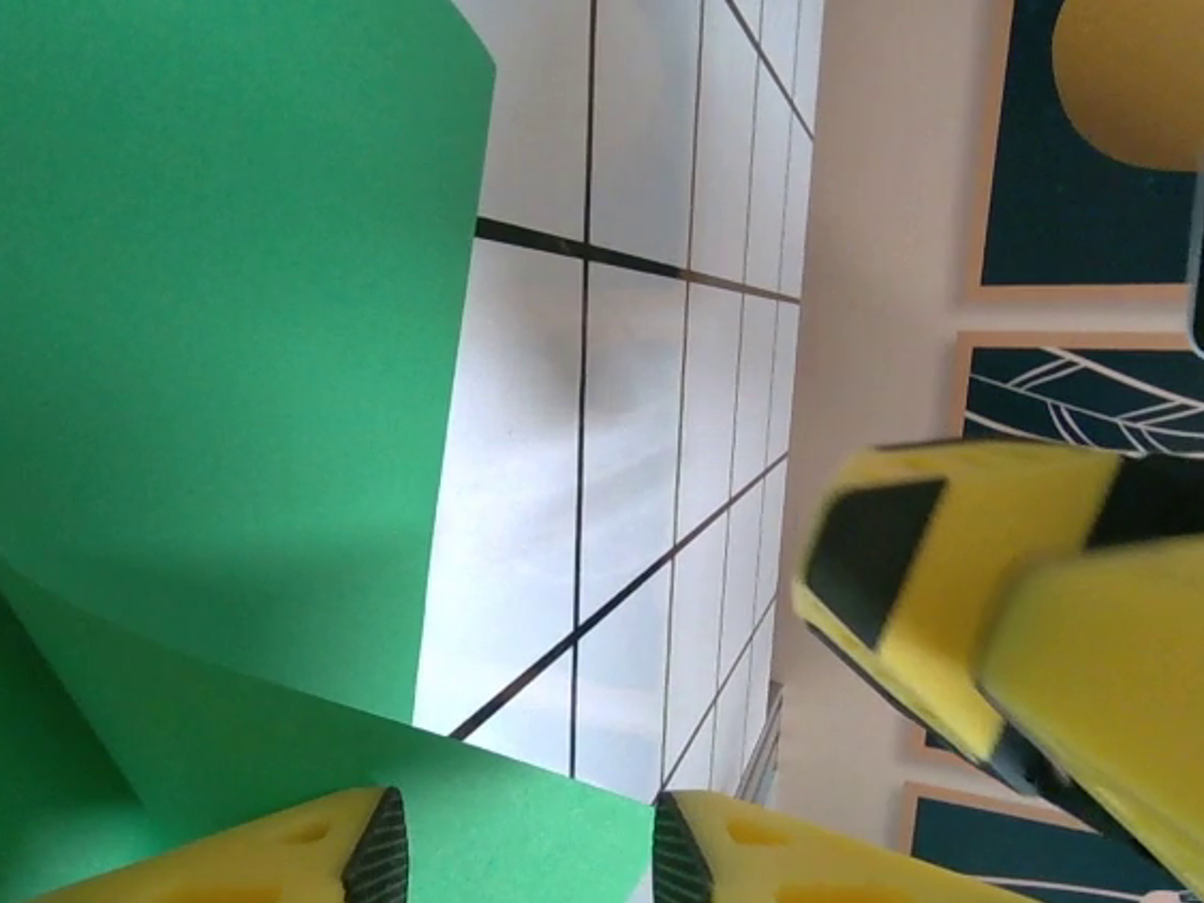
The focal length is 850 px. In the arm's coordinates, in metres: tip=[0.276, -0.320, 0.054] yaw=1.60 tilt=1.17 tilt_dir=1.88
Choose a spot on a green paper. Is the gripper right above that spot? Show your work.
Green paper: pixel (176, 223)
Spot straight below the gripper: (458, 809)
Offset right in the picture ≈ -0.001 m
Offset up in the picture ≈ 0.066 m
Picture right, in the arm's axes = (cos(yaw), sin(yaw)) = (cos(1.60), sin(1.60)) = (-0.029, 1.000)
Picture up, in the arm's axes = (-sin(yaw), cos(yaw)) = (-1.000, -0.029)
Move = offset right × picture right + offset up × picture up = -0.001 × (-0.029, 1.000) + 0.066 × (-1.000, -0.029) = (-0.066, -0.003) m
Target = tip + move = (0.276, -0.320) + (-0.066, -0.003) = (0.210, -0.323) m
Distance to move = √((-0.066)² + (-0.003)²) = 0.066 m
Lined up (within 0.02 m)? 0.066 ≥ 0.02, so no
